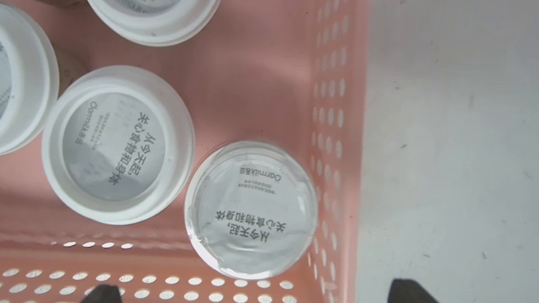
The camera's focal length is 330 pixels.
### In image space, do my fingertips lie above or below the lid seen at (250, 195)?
Below.

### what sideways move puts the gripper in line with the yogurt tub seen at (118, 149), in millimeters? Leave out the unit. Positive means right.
-60

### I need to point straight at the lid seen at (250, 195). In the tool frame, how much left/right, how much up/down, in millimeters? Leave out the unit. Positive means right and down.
(5, 28)

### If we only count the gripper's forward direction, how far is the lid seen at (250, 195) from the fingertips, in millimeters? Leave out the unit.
73

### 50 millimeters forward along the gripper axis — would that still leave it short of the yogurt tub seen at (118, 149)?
Yes.

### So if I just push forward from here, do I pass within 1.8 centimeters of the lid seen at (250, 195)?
No.

